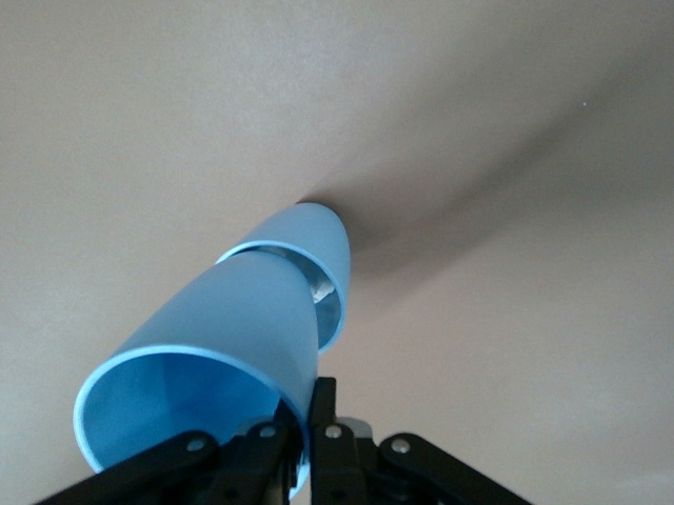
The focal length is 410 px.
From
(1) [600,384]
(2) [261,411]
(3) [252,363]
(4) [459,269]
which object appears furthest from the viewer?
(1) [600,384]

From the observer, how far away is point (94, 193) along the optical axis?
1.081 feet

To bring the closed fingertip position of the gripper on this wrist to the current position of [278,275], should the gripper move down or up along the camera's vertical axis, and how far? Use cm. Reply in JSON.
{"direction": "up", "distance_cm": 5.1}

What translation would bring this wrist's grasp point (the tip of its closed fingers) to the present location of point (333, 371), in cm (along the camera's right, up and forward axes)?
(0.5, -4.8, 20.9)

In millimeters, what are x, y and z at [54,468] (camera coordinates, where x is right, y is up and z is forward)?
(-355, -268, 503)

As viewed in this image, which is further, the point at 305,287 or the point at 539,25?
the point at 539,25

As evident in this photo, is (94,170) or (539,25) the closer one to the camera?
(539,25)

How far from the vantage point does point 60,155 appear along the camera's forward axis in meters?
0.320

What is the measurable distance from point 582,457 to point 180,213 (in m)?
0.418

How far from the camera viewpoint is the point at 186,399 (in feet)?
0.583

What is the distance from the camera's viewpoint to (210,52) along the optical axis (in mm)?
272

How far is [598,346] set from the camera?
1.056 ft

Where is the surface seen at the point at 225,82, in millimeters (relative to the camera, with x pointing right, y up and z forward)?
(-78, 118, 278)

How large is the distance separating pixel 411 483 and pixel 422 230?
0.723 ft

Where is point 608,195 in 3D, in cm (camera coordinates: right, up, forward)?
(18.2, 4.0, 27.3)

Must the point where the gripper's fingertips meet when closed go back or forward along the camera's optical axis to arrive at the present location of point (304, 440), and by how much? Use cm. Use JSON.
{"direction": "back", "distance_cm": 3.7}

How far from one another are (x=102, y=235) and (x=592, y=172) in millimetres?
380

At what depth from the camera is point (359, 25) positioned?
0.828ft

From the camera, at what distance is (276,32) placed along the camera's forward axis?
10.26 inches

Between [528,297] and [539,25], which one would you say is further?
[528,297]

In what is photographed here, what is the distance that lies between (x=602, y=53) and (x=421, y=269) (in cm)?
17.8

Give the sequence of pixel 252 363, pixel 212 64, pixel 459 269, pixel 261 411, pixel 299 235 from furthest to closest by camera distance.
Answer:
pixel 459 269
pixel 212 64
pixel 299 235
pixel 261 411
pixel 252 363

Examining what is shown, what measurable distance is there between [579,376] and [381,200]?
22.3 cm

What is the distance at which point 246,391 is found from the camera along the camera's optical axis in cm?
18.8

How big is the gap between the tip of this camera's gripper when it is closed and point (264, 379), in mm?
53

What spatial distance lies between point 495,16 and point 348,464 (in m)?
0.256

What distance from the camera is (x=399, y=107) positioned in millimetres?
269
